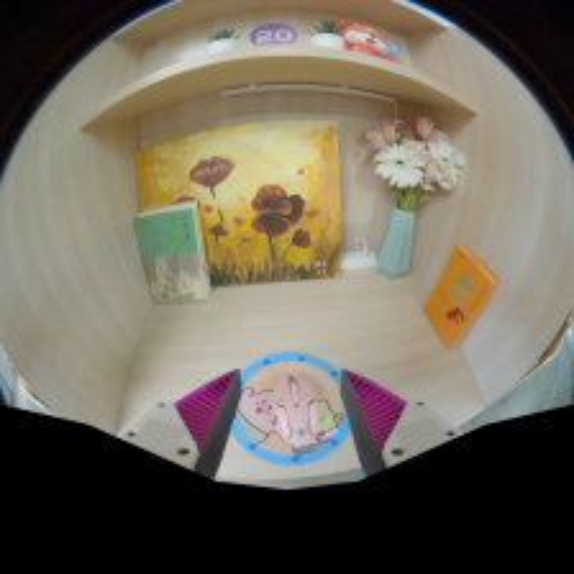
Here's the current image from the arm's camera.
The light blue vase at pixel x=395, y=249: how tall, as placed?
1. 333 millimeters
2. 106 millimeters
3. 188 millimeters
3
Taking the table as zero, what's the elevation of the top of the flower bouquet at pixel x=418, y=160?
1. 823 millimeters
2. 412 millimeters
2
